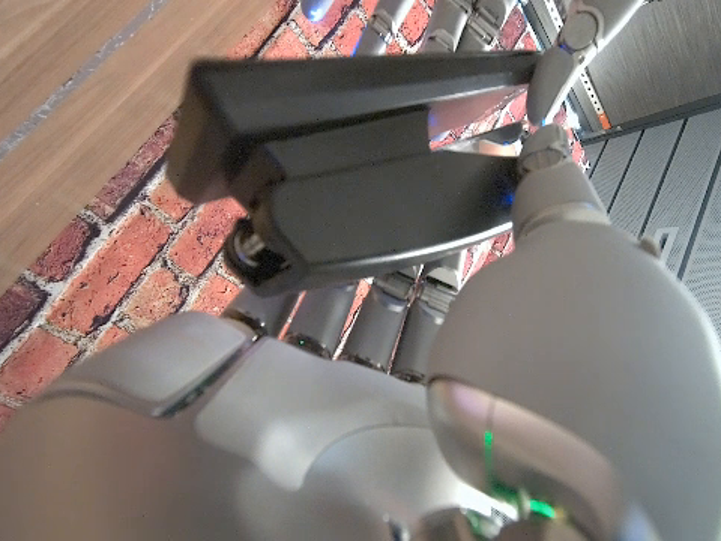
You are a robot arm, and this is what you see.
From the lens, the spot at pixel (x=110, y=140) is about 0.424m away.
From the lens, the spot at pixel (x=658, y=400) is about 0.042m away.
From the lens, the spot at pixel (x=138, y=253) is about 0.538m away.
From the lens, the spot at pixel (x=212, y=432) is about 0.059m away.
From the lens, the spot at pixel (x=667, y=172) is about 1.536m away.
